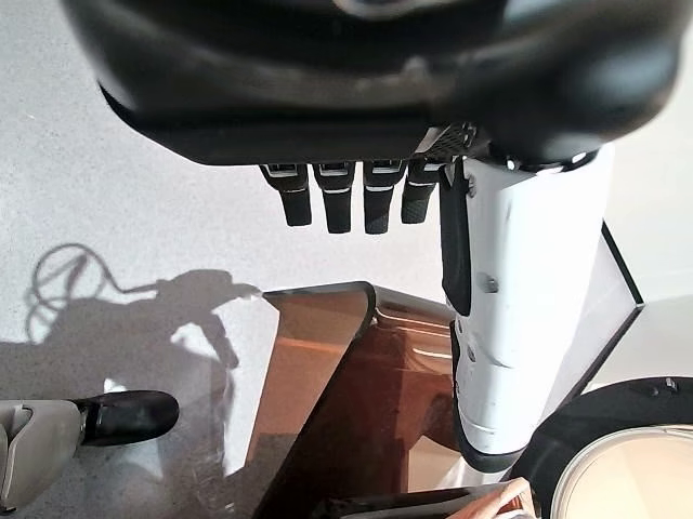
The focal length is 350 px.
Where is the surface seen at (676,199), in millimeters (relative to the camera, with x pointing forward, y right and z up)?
(1244, 1169, 200)

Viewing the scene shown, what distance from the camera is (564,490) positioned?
0.433m

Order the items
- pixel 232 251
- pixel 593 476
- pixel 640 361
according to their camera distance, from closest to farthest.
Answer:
pixel 593 476 → pixel 232 251 → pixel 640 361

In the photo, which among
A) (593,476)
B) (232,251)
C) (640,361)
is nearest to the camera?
(593,476)

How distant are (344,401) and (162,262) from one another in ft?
1.197

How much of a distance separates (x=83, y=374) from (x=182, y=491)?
20.3 centimetres

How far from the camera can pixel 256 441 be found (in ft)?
1.745

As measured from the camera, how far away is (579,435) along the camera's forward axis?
0.476 m

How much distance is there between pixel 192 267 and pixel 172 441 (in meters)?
0.249

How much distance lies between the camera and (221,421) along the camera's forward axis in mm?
514

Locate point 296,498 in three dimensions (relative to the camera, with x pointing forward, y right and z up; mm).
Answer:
(378, -64, -268)

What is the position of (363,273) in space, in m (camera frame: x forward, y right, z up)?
(0.732, 0.018, -0.040)

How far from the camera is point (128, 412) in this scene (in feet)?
1.409

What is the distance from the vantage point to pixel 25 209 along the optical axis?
463 mm

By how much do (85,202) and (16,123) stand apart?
14.0cm

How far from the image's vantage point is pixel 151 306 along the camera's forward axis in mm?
508

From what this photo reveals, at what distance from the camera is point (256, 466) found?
52.2cm

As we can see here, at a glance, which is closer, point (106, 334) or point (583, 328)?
point (106, 334)

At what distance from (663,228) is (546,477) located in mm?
1300

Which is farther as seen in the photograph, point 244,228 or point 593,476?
point 244,228

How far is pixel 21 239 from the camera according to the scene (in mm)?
451

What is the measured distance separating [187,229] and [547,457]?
2.131 feet

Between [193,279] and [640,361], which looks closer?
[193,279]
